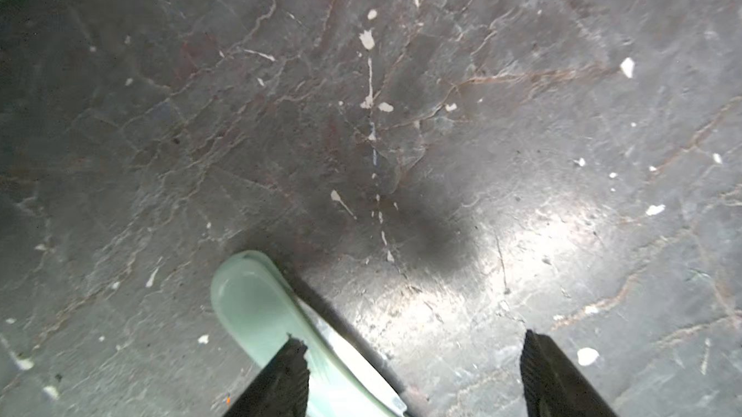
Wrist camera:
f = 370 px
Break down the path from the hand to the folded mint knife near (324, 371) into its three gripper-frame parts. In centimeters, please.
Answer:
Estimate: 3.0 cm left, 2.6 cm down and 1.6 cm forward.
